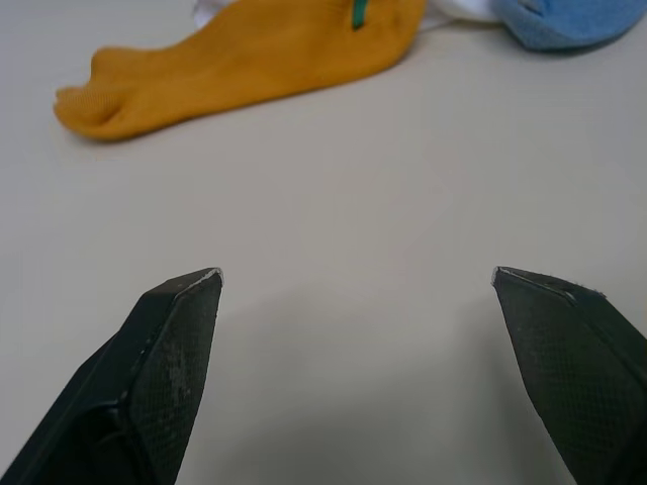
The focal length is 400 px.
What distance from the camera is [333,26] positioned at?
24.1cm

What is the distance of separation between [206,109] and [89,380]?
0.657 feet

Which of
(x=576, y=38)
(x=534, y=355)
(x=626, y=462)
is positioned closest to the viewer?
(x=626, y=462)

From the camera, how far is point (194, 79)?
250 millimetres

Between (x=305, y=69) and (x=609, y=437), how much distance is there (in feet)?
0.74

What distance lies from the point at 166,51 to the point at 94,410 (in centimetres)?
26.5

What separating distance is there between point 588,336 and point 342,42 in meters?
0.23

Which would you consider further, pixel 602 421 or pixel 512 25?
pixel 512 25

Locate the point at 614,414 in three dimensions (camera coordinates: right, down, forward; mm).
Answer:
(44, 26, 60)

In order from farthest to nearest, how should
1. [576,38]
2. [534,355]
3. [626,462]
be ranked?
[576,38] > [534,355] > [626,462]

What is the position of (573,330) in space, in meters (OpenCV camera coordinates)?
(0.044, 0.016, 0.069)

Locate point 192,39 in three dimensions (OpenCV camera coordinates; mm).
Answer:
(-87, -133, 261)

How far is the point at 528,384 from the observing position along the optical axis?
0.279 feet

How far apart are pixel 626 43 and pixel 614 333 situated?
0.24m

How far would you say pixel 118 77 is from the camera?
0.839ft

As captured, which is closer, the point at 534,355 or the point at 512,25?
the point at 534,355

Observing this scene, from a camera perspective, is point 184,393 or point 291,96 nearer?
point 184,393

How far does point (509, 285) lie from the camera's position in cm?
9.3

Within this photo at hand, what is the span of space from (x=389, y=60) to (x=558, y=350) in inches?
8.08

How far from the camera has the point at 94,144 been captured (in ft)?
0.73

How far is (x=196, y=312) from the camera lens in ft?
0.27

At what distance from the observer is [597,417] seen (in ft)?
0.21

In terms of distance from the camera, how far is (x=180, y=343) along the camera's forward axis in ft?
0.23
